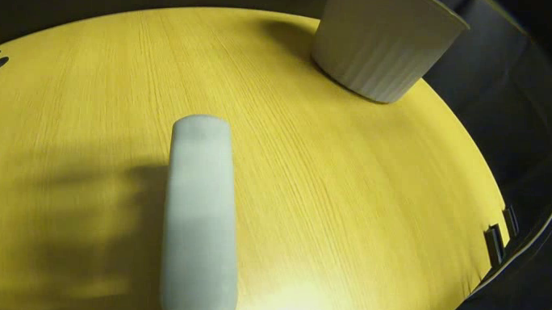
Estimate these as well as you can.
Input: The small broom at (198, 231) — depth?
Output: Roughly 0.098 meters
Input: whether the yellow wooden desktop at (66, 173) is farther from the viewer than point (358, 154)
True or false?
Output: False
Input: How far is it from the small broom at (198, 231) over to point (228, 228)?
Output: Roughly 0.014 meters
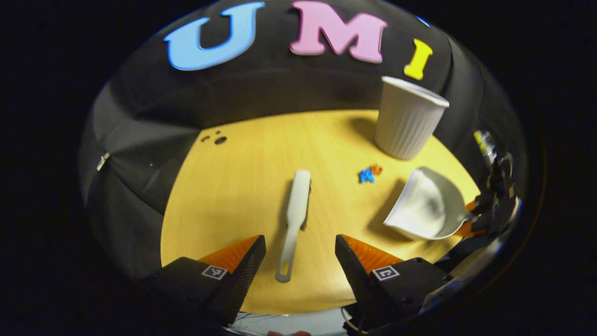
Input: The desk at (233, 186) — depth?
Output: Roughly 0.365 meters
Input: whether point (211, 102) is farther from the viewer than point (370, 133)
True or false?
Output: False
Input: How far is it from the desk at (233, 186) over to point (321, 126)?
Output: Roughly 0.395 meters
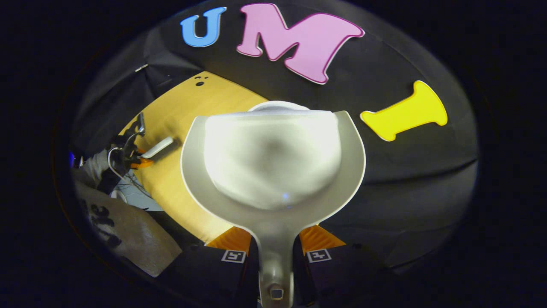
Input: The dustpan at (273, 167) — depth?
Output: Roughly 0.167 meters
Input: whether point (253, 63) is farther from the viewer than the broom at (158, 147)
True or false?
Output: True
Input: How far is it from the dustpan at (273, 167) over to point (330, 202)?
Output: Roughly 0.082 meters
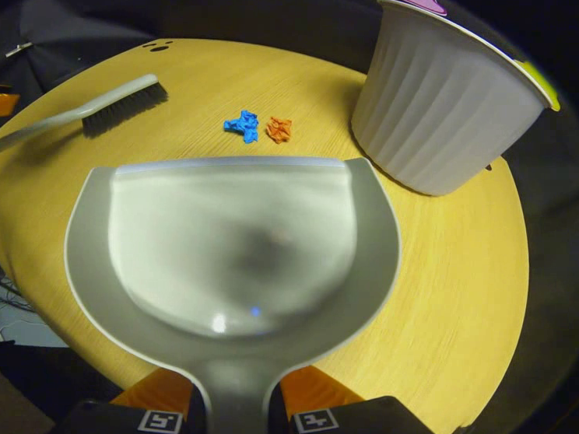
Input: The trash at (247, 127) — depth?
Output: Roughly 0.279 meters
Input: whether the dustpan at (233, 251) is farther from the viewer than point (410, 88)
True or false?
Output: False
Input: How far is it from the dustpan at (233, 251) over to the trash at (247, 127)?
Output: Roughly 0.189 meters
